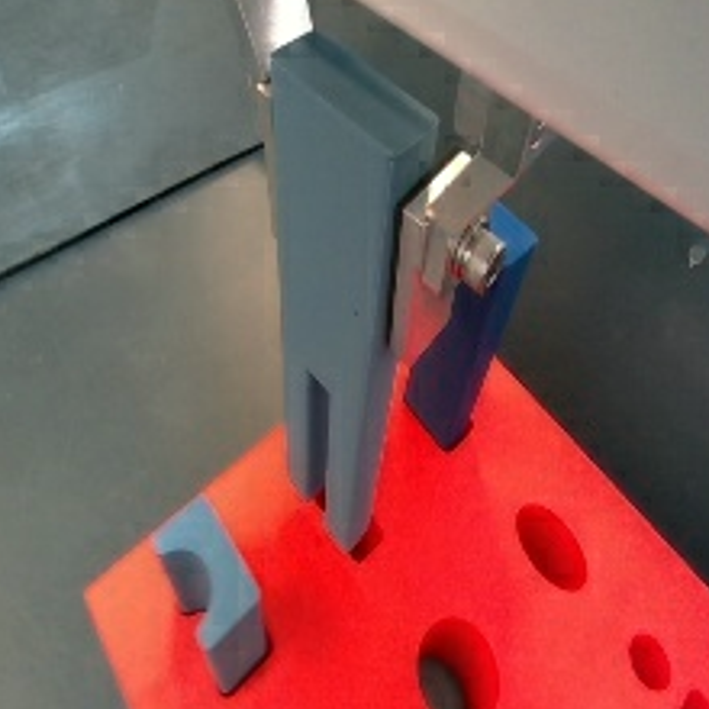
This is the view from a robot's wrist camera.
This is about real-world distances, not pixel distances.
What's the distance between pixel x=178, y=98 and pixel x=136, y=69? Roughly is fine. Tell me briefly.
~35 mm
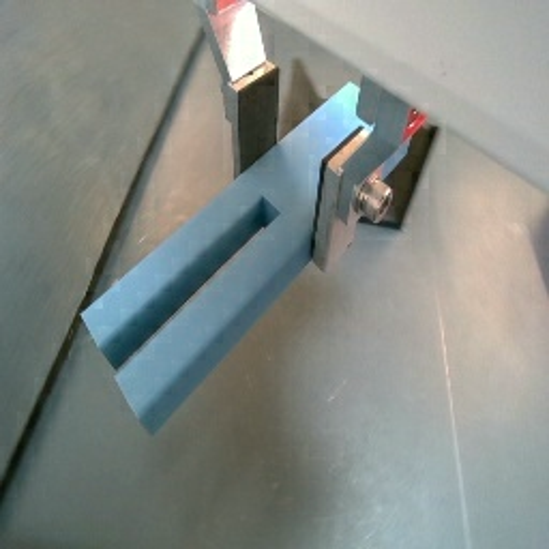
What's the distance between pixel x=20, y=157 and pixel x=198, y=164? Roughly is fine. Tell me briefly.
~133 mm
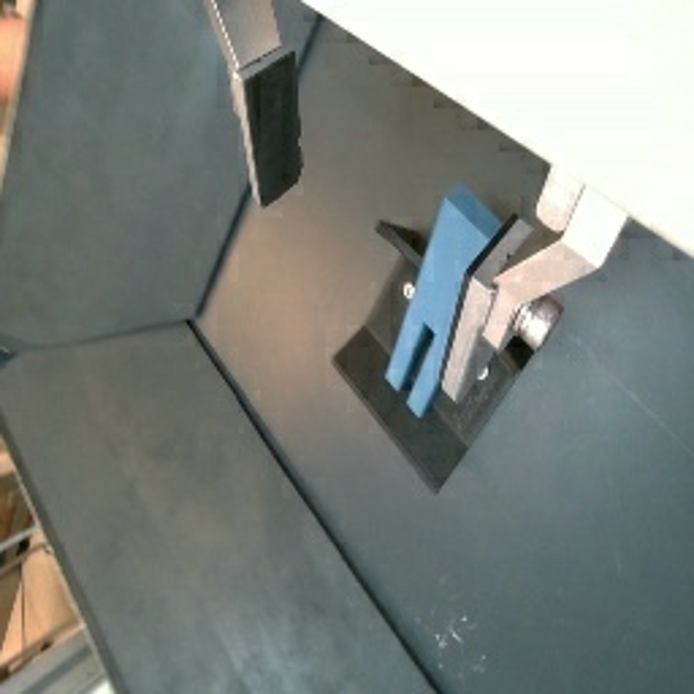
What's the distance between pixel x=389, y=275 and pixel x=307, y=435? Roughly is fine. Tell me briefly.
~150 mm
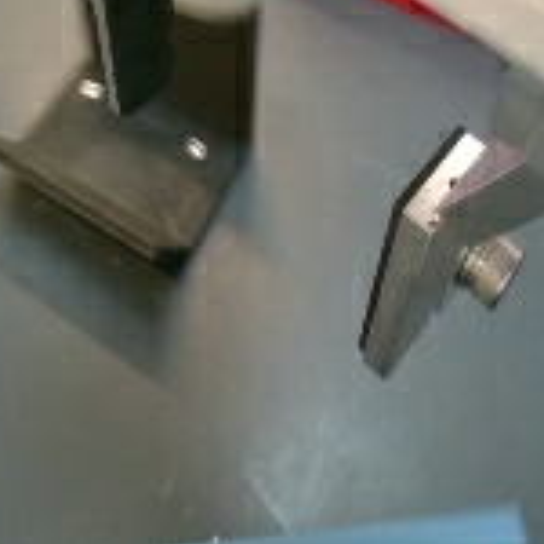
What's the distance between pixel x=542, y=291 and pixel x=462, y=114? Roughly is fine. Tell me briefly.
~104 mm
